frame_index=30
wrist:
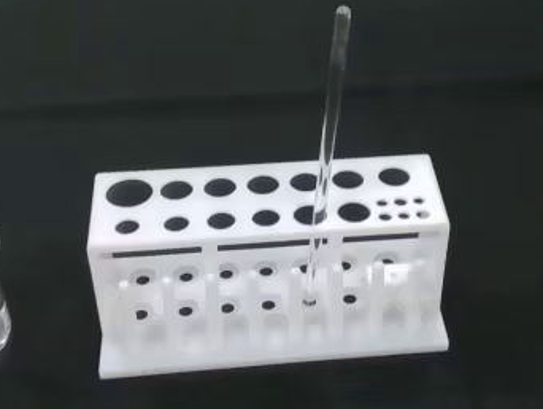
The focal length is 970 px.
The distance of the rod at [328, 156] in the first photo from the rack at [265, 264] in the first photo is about 10.0 centimetres.
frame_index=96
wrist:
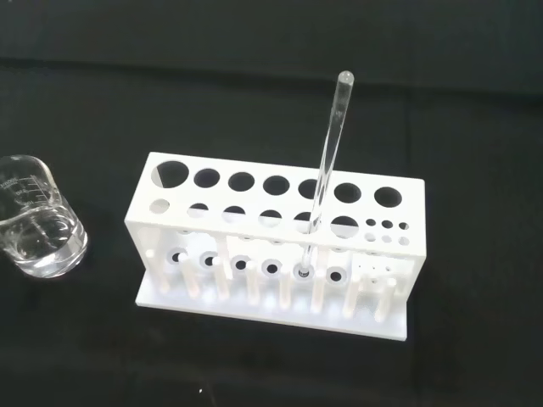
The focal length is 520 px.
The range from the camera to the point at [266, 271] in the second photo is 46.4 centimetres.
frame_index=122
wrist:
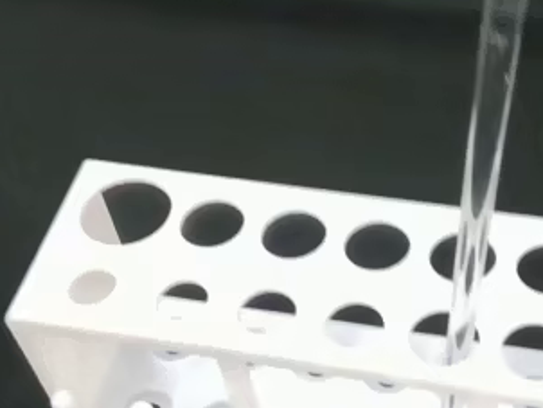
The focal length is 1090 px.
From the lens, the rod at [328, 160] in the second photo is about 30.9 centimetres away.
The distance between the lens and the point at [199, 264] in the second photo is 46.7 centimetres.
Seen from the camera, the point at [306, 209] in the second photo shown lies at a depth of 40.0 centimetres.
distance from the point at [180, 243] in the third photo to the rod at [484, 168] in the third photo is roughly 14.5 centimetres
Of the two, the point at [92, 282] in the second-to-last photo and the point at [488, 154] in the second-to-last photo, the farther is the point at [488, 154] in the second-to-last photo.
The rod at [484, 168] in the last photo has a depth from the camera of 25.0 centimetres.
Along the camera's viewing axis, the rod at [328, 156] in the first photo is 57.9 centimetres out.
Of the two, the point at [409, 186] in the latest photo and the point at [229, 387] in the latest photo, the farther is the point at [409, 186] in the latest photo.
